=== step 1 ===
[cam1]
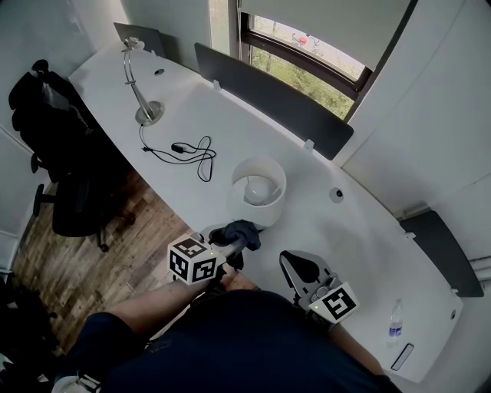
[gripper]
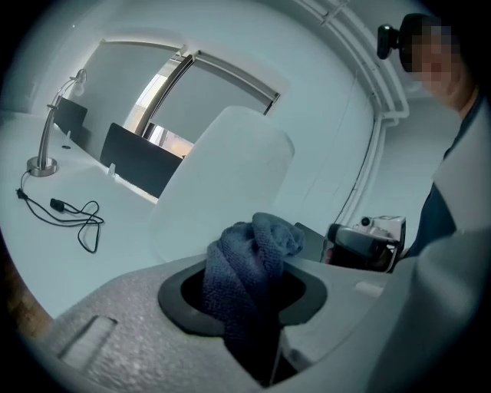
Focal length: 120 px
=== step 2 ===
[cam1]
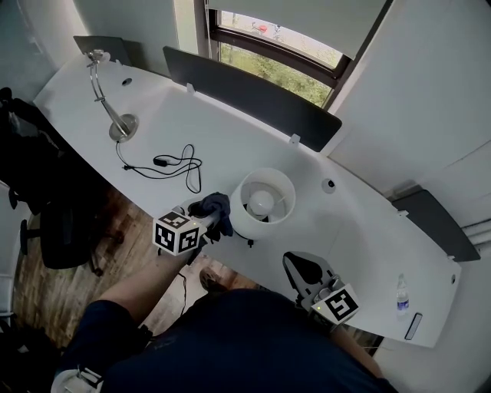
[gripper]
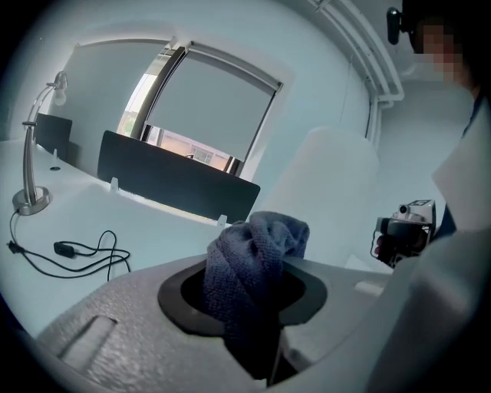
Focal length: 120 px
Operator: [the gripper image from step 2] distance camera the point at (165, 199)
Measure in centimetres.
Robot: About 45.8 cm.
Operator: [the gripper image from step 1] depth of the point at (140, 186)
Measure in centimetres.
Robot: The camera is 46.8 cm from the point at (140, 186).
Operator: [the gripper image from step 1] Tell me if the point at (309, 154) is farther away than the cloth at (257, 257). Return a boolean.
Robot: True
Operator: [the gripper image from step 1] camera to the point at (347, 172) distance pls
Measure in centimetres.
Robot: Somewhere near 85.2 cm.
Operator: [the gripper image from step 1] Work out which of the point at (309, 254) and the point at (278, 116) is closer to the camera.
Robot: the point at (278, 116)
